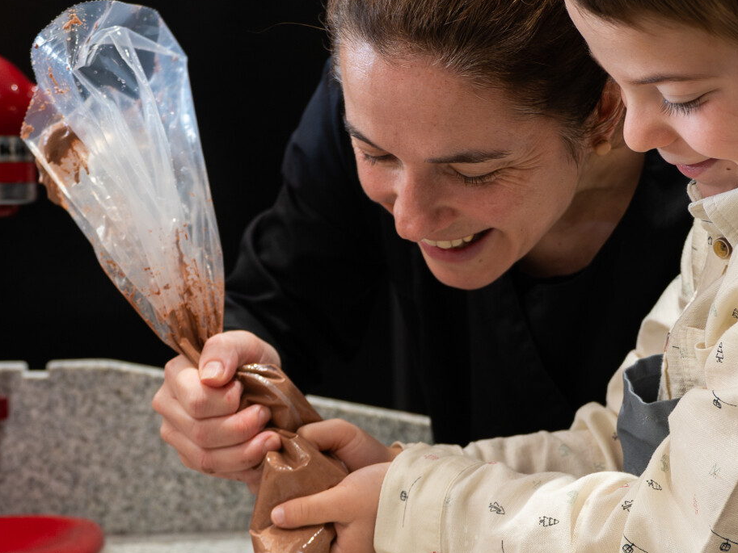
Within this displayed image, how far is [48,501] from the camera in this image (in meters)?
1.38

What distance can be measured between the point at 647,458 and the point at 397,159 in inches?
11.2

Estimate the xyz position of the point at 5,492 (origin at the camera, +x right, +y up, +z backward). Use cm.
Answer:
(-34, -20, -138)

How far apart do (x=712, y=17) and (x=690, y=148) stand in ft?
0.29

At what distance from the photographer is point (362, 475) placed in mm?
901

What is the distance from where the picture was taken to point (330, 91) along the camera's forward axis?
134cm

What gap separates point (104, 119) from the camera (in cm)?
100

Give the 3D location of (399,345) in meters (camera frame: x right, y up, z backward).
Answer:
(0.04, -0.08, -1.61)

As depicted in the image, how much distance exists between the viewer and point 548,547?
0.78 metres

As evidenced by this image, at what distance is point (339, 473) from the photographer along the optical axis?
941 mm

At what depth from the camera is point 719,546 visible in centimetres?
71

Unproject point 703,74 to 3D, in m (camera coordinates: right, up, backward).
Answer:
(0.18, 0.11, -0.77)

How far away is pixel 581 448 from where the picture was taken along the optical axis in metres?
1.00

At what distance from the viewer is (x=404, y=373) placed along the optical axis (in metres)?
1.61

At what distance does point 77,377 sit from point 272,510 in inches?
19.9

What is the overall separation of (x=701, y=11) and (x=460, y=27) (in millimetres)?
236
